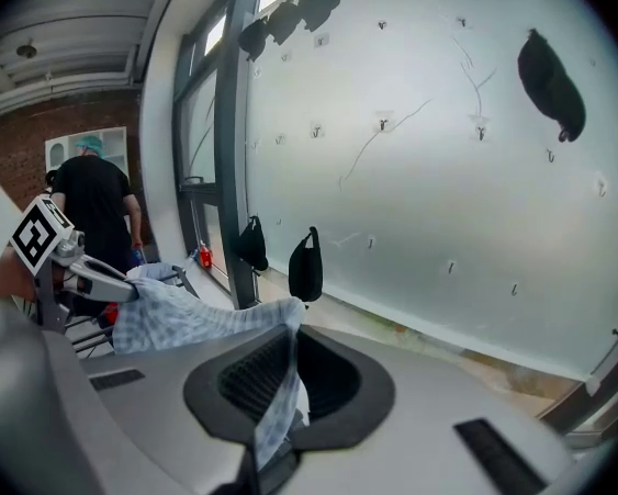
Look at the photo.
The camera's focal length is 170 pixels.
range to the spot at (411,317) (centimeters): 43.4
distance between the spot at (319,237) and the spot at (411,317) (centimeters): 37.6
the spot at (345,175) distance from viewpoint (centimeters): 43.6
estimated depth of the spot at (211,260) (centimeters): 126.3
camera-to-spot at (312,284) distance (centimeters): 57.2
